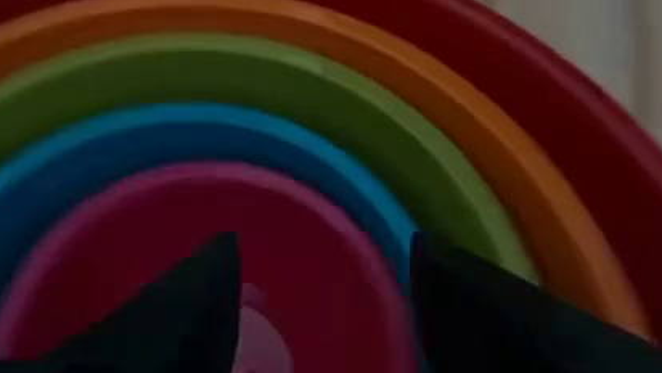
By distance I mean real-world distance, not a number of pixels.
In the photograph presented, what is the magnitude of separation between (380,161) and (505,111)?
3.9 centimetres

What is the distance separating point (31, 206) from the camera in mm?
163

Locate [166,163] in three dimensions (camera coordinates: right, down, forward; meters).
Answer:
(-0.059, -0.008, 0.181)

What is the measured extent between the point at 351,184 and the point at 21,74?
113 millimetres

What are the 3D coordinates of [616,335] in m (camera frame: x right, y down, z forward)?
(0.035, 0.018, 0.069)

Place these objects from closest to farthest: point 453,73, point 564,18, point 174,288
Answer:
point 174,288
point 453,73
point 564,18

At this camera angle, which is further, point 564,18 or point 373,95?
point 564,18

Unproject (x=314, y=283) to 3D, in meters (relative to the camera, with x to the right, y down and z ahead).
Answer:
(-0.006, 0.032, 0.172)

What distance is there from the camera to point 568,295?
0.139 metres

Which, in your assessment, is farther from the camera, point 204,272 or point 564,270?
point 564,270

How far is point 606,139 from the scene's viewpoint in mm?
142

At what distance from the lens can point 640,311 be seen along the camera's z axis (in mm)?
133

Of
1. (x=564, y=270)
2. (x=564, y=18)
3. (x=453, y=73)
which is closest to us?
(x=564, y=270)

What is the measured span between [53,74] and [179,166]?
51 millimetres

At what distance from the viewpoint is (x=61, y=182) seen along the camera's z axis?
0.551 feet

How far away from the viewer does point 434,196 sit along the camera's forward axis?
6.22 inches

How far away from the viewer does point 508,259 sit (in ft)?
0.476

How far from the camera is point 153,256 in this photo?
0.596 ft

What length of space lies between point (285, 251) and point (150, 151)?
0.059 meters

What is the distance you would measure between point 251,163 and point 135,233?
47 mm

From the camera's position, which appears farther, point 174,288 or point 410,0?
point 410,0

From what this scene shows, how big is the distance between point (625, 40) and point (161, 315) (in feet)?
0.960

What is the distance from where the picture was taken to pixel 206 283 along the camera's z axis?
78mm
